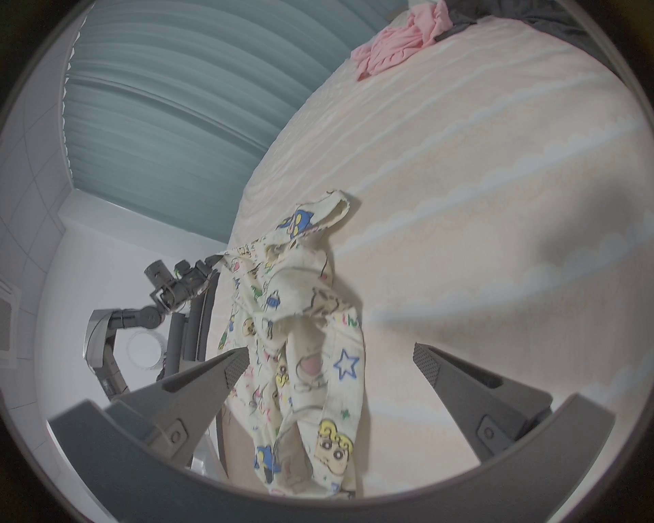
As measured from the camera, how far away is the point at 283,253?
0.227 m

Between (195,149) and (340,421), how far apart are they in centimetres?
192.2

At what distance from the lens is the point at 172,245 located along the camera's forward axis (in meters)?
1.882

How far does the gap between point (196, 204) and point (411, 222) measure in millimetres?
2306

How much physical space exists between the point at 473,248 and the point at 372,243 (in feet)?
0.298

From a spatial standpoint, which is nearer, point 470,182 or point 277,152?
point 470,182

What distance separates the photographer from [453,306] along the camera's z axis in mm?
100

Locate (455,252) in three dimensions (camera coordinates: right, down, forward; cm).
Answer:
(9.2, -0.7, 10.8)

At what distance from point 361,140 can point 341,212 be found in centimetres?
14.3

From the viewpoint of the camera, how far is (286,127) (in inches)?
35.42

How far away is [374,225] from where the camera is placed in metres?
0.174

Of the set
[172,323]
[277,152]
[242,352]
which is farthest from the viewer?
[172,323]

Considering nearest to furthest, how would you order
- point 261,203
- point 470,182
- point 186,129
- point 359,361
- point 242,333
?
1. point 470,182
2. point 359,361
3. point 242,333
4. point 261,203
5. point 186,129

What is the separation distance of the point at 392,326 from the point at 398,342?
1.3 centimetres

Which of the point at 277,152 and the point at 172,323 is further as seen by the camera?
the point at 172,323

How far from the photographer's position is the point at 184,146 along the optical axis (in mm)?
1097

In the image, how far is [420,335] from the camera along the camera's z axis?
11.2 cm

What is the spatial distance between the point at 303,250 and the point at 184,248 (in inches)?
103.02

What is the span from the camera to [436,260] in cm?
11.8

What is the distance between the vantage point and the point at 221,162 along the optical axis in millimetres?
1324

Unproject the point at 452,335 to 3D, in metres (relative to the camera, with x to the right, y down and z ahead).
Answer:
(0.082, 0.048, 0.095)

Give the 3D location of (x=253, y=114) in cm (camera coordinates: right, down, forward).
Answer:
(-54.2, -110.2, 101.9)
